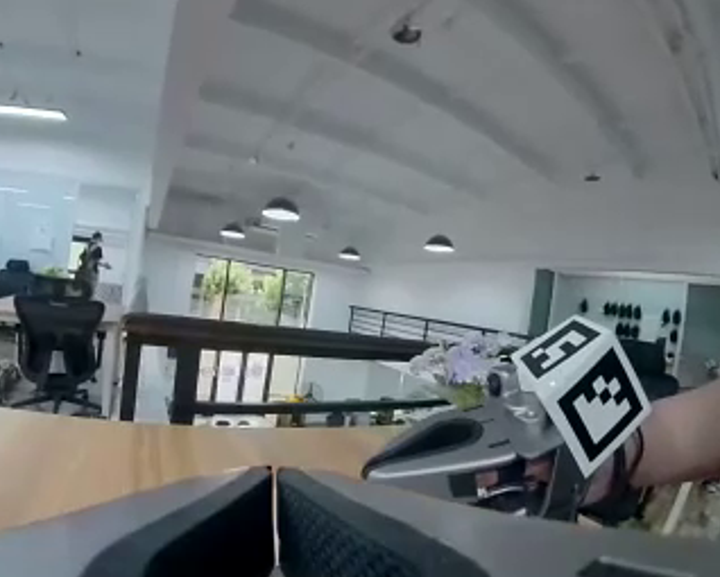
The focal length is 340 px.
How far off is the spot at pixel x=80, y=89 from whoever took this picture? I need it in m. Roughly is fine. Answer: 3.4
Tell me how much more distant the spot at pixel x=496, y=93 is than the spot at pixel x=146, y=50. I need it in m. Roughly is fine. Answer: 0.9
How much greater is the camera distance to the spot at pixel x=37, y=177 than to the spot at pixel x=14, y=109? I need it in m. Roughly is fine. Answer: 1.0
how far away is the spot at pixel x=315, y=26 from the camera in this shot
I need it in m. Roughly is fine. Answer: 3.0
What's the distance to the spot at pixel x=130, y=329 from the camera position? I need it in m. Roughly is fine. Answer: 0.7
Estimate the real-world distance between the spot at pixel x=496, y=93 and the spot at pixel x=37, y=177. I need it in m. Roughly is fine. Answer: 6.3
